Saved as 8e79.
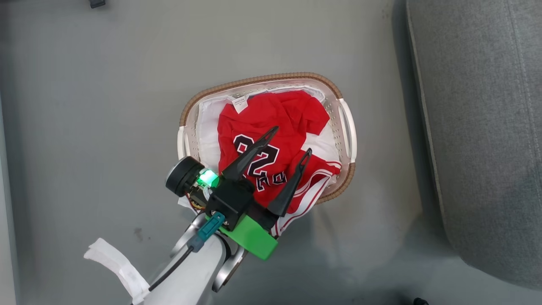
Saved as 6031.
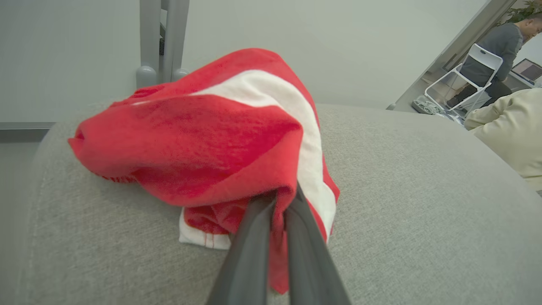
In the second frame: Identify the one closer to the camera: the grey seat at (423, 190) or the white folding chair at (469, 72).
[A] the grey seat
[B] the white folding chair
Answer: [A]
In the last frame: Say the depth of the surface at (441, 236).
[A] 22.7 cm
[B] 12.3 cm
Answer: [A]
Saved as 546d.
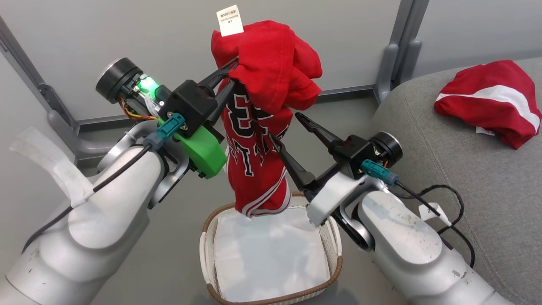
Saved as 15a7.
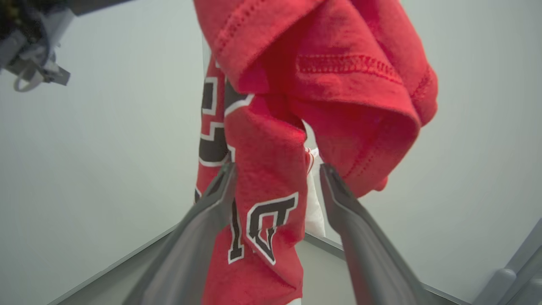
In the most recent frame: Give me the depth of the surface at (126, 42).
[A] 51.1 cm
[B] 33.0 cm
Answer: [A]
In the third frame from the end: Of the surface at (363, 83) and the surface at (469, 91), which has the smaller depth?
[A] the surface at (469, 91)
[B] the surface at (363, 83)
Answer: [B]
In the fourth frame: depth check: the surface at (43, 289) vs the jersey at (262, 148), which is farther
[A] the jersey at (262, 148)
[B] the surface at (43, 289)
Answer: [B]
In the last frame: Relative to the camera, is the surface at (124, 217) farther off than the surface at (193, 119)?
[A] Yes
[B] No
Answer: [B]
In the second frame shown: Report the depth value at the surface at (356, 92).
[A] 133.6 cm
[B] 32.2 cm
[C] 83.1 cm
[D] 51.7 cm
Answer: [C]
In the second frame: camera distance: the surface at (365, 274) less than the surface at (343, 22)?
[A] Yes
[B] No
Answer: [A]
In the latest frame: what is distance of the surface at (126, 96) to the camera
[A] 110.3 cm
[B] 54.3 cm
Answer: [B]
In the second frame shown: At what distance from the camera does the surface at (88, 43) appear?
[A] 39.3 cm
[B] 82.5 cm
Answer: [A]
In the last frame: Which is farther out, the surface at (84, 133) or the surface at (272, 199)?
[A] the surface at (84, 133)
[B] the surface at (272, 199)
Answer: [A]
